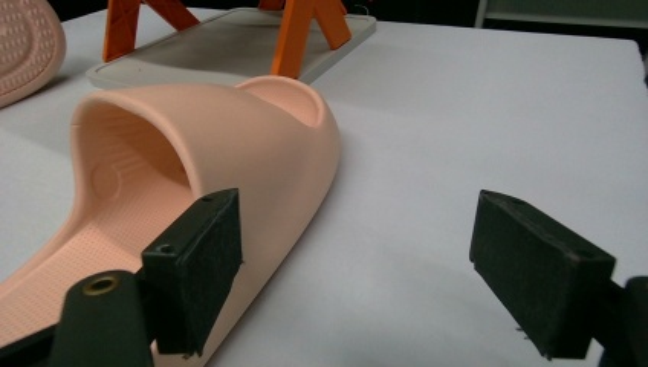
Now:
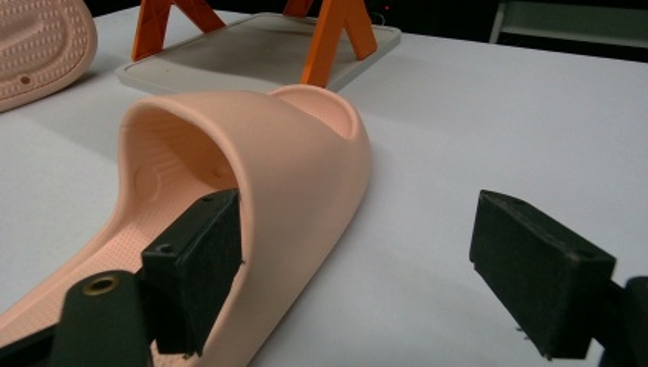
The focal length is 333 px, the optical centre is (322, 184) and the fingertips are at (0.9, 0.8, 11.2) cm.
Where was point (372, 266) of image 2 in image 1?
[343, 253]
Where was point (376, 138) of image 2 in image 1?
[346, 125]
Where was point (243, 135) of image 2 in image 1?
[196, 127]
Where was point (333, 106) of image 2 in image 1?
[300, 95]
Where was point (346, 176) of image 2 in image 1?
[310, 164]
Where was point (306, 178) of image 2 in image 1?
[265, 168]
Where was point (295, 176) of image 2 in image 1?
[253, 166]
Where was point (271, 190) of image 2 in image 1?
[224, 181]
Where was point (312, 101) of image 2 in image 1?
[278, 91]
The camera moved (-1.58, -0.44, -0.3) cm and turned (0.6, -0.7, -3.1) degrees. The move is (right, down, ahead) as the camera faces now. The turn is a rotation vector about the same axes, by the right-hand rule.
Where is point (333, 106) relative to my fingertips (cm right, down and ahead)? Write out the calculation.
Same point in image 1: (300, 95)
Lens distortion: small
With the camera's turn undone = (300, 95) rotated by (-0.6, 0.7, 3.1) degrees = (309, 98)
Shift in x = 309 − 333 = -24 px
Pixels from centre = 309 − 322 = -13 px
Depth = (focal length × move right − pixels from centre × move ahead) ÷ shift = (333 × (-1.58) − (-13) × (-0.3)) ÷ (-24) = (-526.14 − 3.9) ÷ (-24) = -530.04 ÷ (-24) = 22.1 cm
Right of the camera = (x − centre x) × depth ÷ focal length = (333 − 322) × 22.1 ÷ 333 = 0.7 cm
Down from the camera = (y − centre y) × depth ÷ focal length = (106 − 184) × 22.1 ÷ 333 = -5.2 cm
Offset = (right, down, depth) − fingertips = (0.7, -5.2, 22.1) − (0.9, 0.8, 11.2) = (-0.2, -6.0, 10.9) cm
Would the fingertips close on that exact spot? no
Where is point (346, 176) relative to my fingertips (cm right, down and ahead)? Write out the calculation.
Same point in image 1: (310, 164)
Lens distortion: small
With the camera's turn undone = (310, 164) rotated by (-0.6, 0.7, 3.1) degrees = (315, 167)
Shift in x = 315 − 346 = -31 px
Pixels from centre = 315 − 322 = -7 px
Depth = (focal length × move right − pixels from centre × move ahead) ÷ shift = (333 × (-1.58) − (-7) × (-0.3)) ÷ (-31) = (-526.14 − 2.1) ÷ (-31) = -528.24 ÷ (-31) = 17.0 cm
Right of the camera = (x − centre x) × depth ÷ focal length = (346 − 322) × 17.0 ÷ 333 = 1.2 cm
Down from the camera = (y − centre y) × depth ÷ focal length = (176 − 184) × 17.0 ÷ 333 = -0.4 cm
Offset = (right, down, depth) − fingertips = (1.2, -0.4, 17.0) − (0.9, 0.8, 11.2) = (0.3, -1.2, 5.8) cm
Would the fingertips close on that exact spot? no
